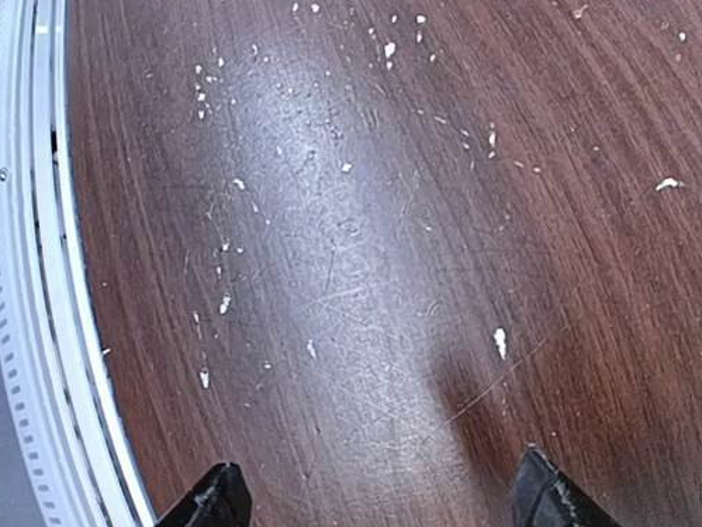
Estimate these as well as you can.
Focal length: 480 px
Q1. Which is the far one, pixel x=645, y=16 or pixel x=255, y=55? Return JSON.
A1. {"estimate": "pixel x=255, y=55"}

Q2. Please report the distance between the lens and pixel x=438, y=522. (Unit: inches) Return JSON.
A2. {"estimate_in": 5.6}

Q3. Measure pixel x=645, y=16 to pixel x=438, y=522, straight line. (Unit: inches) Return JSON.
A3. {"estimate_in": 7.0}

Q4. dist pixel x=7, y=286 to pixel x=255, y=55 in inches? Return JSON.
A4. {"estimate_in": 9.0}

